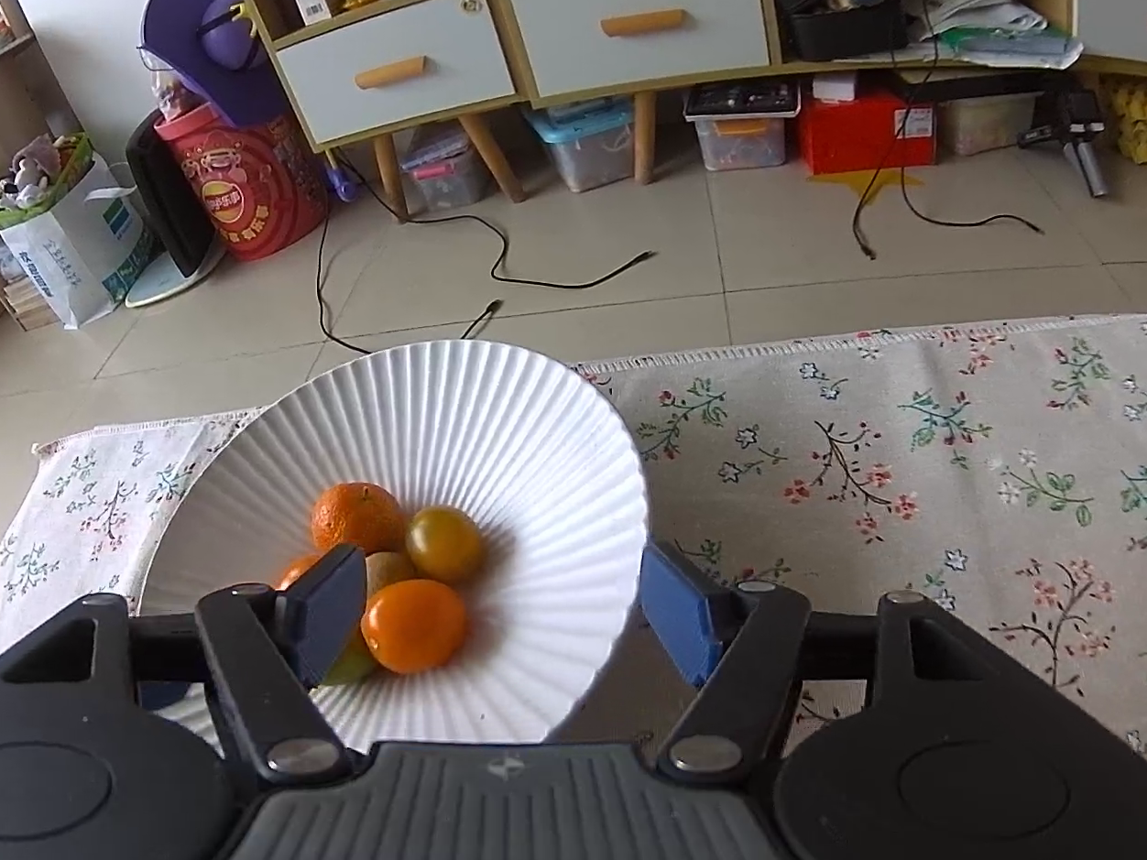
For the log: distance between the plate seen at [509, 418] and the orange tomato seen at [415, 625]?
=> 3.7 inches
which is deeper the low cabinet or the orange tomato
=> the low cabinet
What's the camera's distance to the flowered tablecloth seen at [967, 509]?
=> 8.5 inches
Confirm or deny: the orange tomato is wider than 3 inches. Reply YES or NO.
=> NO
Any idea how far the flowered tablecloth is from the low cabinet seen at [601, 24]?
=> 34.5 inches
